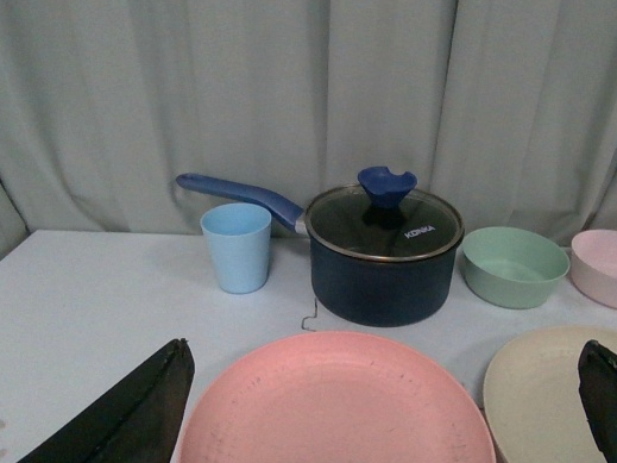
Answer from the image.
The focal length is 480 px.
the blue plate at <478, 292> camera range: Not visible
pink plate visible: Yes
